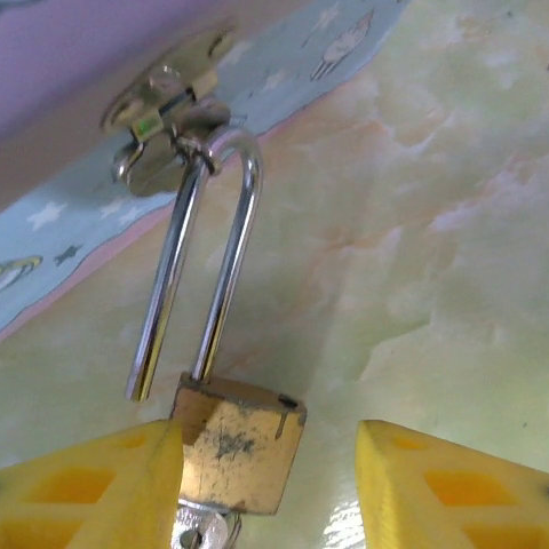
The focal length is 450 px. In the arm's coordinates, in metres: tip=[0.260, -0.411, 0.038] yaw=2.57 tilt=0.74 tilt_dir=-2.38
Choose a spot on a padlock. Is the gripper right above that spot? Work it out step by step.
Padlock: at (239, 444)
Spot straight below the gripper: (265, 413)
Gap right in the picture ≈ -0.005 m
Gap up in the picture ≈ -0.007 m
Picture right, in the arm's axes = (cos(yaw), sin(yaw)) = (cos(2.57), sin(2.57)) = (-0.841, 0.541)
Picture up, in the arm's axes = (-sin(yaw), cos(yaw)) = (-0.541, -0.841)
Move = gap right · picture right + gap up · picture up = -0.005 · (-0.841, 0.541) + (-0.007) · (-0.541, -0.841) = (0.008, 0.003) m
Target = tip + move = (0.260, -0.411) + (0.008, 0.003) = (0.268, -0.408) m
Length of the move = √(0.008² + 0.003²) = 0.009 m
Lined up (within 0.02 m)? 0.009 < 0.02, so yes
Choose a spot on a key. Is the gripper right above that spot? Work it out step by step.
Key: at (204, 530)
Spot straight below the gripper: (265, 413)
Gap right in the picture ≈ -0.011 m
Gap up in the picture ≈ -0.030 m
Picture right, in the arm's axes = (cos(yaw), sin(yaw)) = (cos(2.57), sin(2.57)) = (-0.841, 0.541)
Picture up, in the arm's axes = (-sin(yaw), cos(yaw)) = (-0.541, -0.841)
Move = gap right · picture right + gap up · picture up = -0.011 · (-0.841, 0.541) + (-0.030) · (-0.541, -0.841) = (0.025, 0.019) m
Target = tip + move = (0.260, -0.411) + (0.025, 0.019) = (0.285, -0.392) m
Length of the move = √(0.025² + 0.019²) = 0.031 m
Lined up (within 0.02 m)? 0.031 ≥ 0.02, so no
